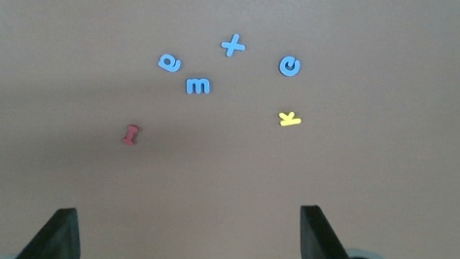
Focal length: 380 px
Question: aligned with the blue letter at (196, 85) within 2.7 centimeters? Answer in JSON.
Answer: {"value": true}

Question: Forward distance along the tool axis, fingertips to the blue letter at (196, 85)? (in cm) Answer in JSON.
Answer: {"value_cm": 43.7}

